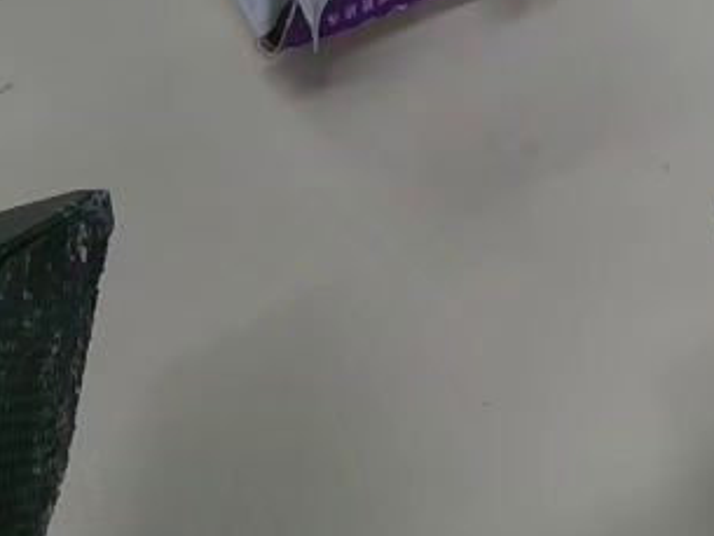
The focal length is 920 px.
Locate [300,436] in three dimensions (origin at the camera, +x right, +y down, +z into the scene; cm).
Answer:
(-0.8, 2.3, 13.1)

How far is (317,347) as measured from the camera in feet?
0.454

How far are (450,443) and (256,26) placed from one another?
0.077m

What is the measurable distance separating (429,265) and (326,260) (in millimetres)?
17

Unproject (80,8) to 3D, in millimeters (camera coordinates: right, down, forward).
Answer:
(-51, -48, 164)

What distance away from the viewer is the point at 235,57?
0.535ft

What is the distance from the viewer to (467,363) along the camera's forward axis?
139 millimetres

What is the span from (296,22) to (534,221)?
53 millimetres

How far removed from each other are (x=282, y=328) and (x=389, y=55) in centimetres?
5.8

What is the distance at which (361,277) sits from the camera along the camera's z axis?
5.74 inches

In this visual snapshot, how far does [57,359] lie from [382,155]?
8.3 cm

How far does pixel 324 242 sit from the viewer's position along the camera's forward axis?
149 mm

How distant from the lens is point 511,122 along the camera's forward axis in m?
0.163

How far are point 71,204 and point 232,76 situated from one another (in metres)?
0.074

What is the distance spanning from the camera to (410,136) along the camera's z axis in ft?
0.524

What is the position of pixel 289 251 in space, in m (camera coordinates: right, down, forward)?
(-0.011, -0.003, 0.147)

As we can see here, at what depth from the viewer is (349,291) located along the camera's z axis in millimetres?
144

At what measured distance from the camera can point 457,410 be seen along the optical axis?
0.443ft
